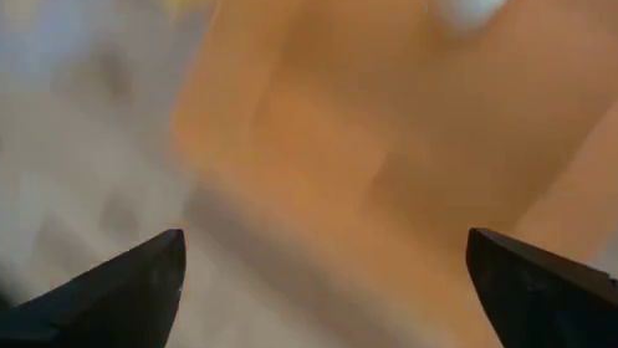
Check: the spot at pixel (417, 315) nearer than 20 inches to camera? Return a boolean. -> true
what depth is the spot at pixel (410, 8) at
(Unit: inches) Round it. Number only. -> 9
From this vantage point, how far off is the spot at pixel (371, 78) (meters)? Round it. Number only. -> 0.23
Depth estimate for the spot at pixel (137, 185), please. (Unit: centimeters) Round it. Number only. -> 31
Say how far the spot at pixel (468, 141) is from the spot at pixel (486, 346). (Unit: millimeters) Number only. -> 120
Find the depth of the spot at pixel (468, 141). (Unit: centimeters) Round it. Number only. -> 22
